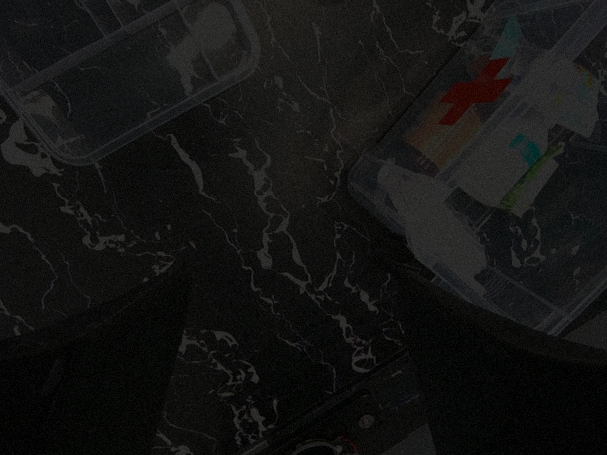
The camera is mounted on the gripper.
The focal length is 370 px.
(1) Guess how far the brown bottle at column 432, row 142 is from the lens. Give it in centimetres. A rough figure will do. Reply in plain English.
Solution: Roughly 25 cm from the viewpoint.
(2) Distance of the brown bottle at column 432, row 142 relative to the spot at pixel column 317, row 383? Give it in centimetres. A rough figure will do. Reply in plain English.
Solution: Looks like 28 cm.
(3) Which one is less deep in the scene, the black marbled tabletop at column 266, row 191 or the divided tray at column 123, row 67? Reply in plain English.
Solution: the divided tray
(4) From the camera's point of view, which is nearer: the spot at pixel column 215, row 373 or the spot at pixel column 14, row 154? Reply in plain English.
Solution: The spot at pixel column 14, row 154 is the nearer one.
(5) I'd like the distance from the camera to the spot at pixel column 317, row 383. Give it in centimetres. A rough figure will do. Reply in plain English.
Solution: About 40 cm.
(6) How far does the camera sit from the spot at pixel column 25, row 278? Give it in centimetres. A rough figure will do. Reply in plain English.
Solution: The depth is 29 cm.
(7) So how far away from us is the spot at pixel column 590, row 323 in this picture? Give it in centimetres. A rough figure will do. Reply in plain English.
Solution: Roughly 46 cm.
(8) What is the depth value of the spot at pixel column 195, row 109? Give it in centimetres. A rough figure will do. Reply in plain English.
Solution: Estimated at 27 cm.
